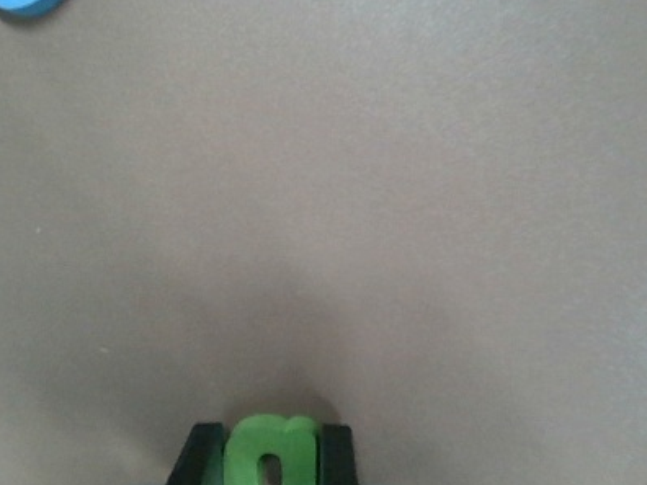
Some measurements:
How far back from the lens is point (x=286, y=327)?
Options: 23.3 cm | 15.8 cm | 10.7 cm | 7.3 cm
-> 15.8 cm
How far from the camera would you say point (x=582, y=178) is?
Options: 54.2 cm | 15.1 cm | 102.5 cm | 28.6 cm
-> 15.1 cm
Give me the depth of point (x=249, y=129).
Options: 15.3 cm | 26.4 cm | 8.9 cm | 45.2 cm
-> 15.3 cm
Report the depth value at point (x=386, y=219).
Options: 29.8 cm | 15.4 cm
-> 15.4 cm
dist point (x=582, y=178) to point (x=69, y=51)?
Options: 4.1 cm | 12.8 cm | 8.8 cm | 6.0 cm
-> 12.8 cm
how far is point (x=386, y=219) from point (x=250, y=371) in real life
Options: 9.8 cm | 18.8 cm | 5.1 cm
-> 5.1 cm
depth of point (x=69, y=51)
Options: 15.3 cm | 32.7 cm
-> 15.3 cm
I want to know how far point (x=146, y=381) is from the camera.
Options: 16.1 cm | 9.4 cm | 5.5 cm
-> 16.1 cm
